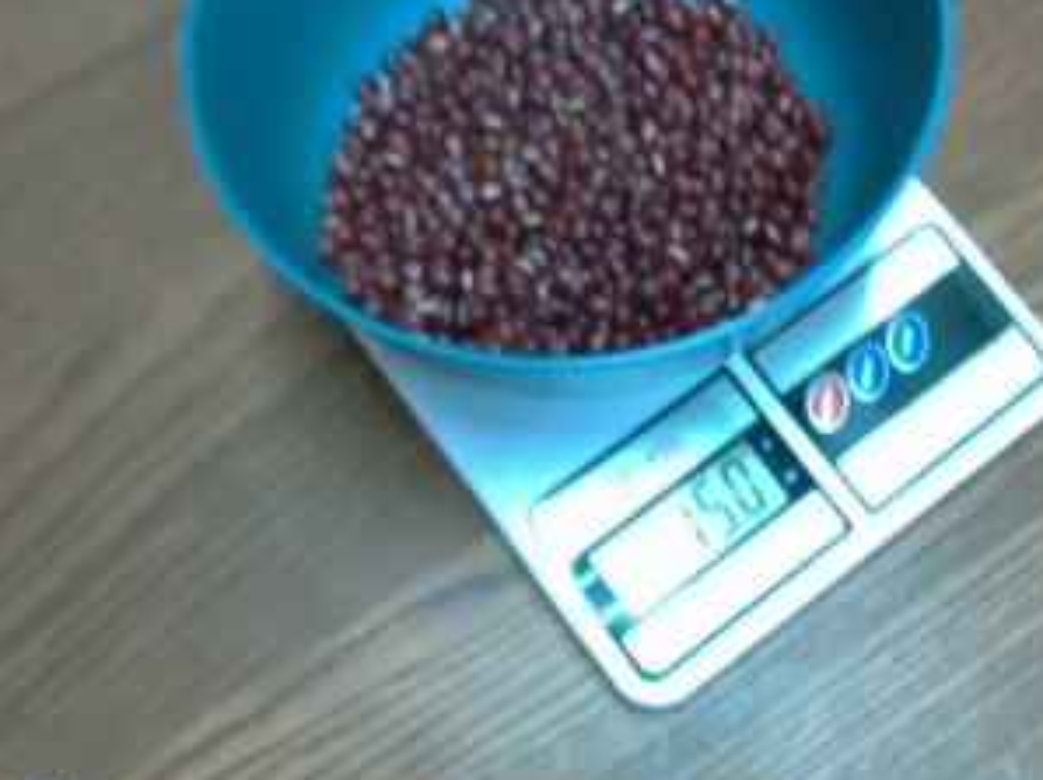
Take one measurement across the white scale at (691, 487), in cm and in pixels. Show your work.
Real size ~ 15.2 cm
Edges: (506, 534), (946, 211)
Apparent size = sqrt((946 - 506)**2 + (534 - 211)**2) = 546 px
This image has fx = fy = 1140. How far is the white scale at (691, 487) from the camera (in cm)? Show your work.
Distance = focal length * real size / apparent size = 1140 * 15.2 / 546 = 31.7 cm
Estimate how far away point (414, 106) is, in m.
0.30
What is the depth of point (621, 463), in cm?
30.3
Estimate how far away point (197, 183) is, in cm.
35.3
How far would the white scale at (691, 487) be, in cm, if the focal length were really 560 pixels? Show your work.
Distance = focal length * real size / apparent size = 560 * 15.2 / 546 = 15.6 cm
